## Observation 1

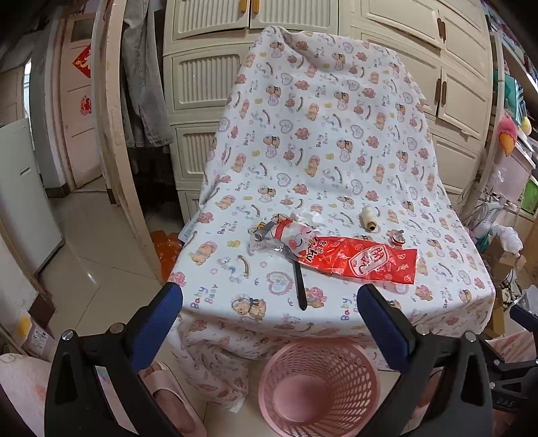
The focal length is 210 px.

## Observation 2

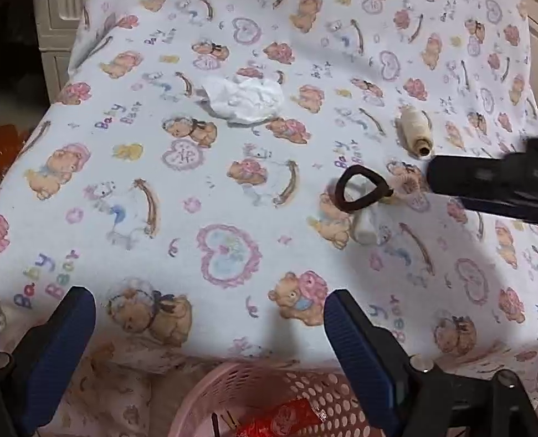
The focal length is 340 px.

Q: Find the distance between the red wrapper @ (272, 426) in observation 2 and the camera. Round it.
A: Maybe 44 centimeters.
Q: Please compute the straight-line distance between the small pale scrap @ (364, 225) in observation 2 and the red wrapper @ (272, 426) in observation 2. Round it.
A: Approximately 39 centimeters.
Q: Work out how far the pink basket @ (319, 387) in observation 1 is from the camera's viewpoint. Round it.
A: The pink basket @ (319, 387) in observation 1 sits about 43 centimeters away.
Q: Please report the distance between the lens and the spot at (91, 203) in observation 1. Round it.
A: 118 centimeters.
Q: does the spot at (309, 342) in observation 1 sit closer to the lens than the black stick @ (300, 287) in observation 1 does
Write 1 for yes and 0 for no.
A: 0
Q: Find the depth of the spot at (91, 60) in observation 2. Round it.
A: That's 24 centimeters.
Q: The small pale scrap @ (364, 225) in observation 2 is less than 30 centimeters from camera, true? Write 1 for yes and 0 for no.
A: 1
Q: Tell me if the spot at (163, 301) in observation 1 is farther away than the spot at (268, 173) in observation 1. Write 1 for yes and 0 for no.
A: 0
